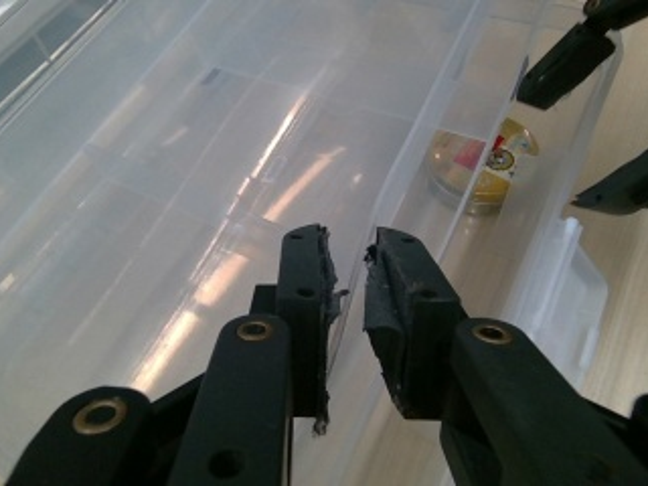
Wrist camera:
Seen from the camera, the lid pane @ (134,203) lies at a depth of 32.3 centimetres.
The spot at (367,221) is at a depth of 30.3 centimetres.
Relative to the camera, the spot at (183,349) is deeper than the spot at (454,331) by 19.9 centimetres.
